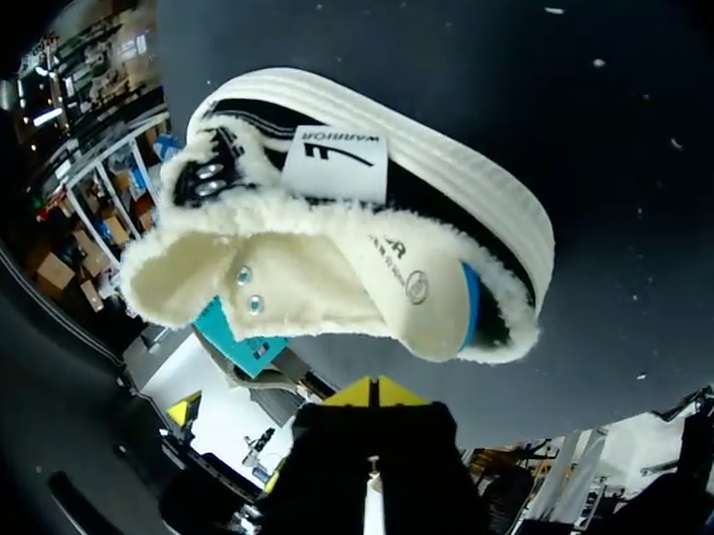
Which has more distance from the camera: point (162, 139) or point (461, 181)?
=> point (162, 139)
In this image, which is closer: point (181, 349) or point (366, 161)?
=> point (366, 161)
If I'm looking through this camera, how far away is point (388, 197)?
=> 8.3 cm
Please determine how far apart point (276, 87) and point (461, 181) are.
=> 10.6 cm
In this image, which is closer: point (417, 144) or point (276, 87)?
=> point (417, 144)
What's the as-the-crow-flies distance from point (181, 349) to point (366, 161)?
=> 439.8 cm
